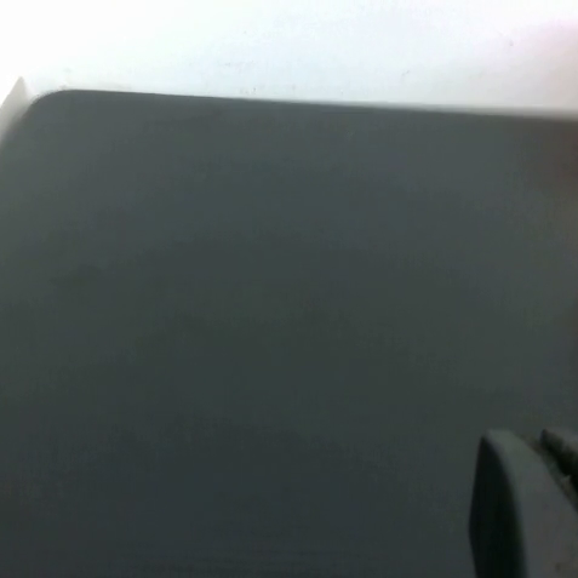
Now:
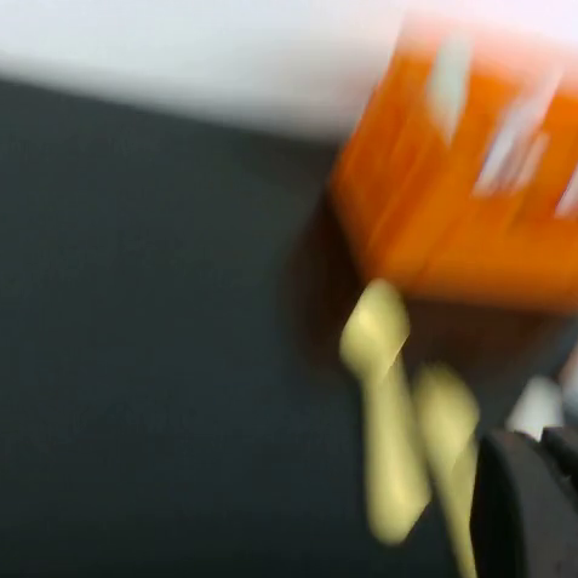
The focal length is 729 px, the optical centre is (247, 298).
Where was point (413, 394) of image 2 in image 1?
out of view
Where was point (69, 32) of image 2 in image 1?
[345, 80]
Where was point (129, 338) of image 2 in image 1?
[436, 346]
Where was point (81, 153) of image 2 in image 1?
[363, 184]
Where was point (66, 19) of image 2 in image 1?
[342, 67]
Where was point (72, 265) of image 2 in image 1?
[365, 279]
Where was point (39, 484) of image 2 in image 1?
[357, 484]
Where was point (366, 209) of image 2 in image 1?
out of view
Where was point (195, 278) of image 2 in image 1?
[502, 290]
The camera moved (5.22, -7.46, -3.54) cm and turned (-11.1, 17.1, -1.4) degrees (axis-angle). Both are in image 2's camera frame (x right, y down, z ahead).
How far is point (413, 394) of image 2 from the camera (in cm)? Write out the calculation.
Same point in image 1: out of view, so can't triangulate
Depth by eye ≈ 46.7 cm
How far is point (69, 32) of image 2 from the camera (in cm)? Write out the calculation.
Same point in image 1: (345, 80)
Lens distortion: small
With the camera's turn undone = (345, 80) rotated by (11.1, -17.1, 1.4) degrees = (132, -88)
Disparity in y = -88 - 32 = -120 px
Pixels from centre = -88 - 298 = -386 px
Depth = (focal length × move down - pixels from centre × move ahead) / disparity = (729 × (-7.46) - (-386) × (-3.54)) / (-120) = (-5438.34 - 1366.44) / (-120) = -6804.78 / (-120) = 56.7 cm
